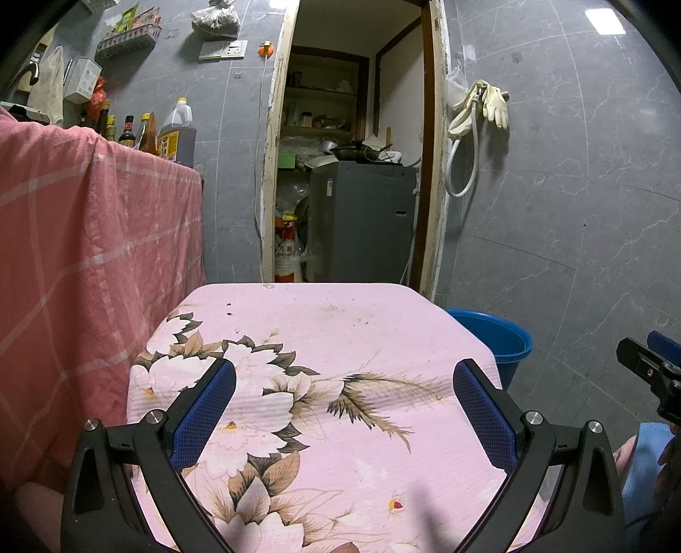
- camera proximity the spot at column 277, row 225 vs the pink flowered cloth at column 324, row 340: The pink flowered cloth at column 324, row 340
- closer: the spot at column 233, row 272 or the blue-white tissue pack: Not in the image
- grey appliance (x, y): column 362, row 221
